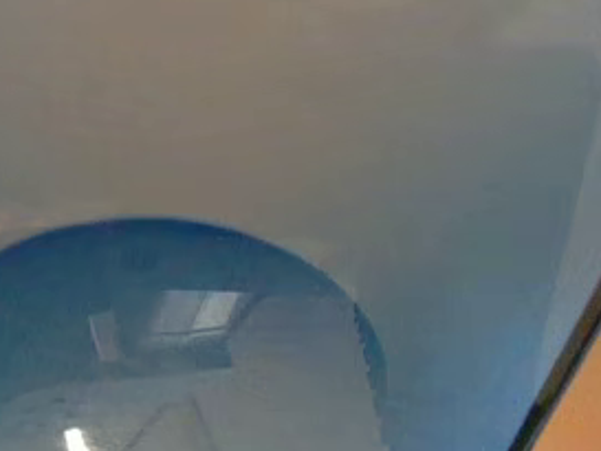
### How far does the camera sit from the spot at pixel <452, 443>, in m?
0.082

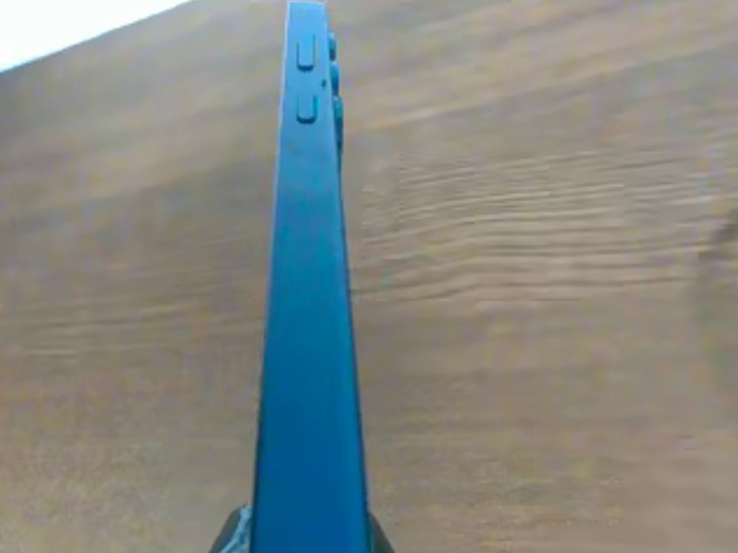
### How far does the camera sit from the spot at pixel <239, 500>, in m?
0.338

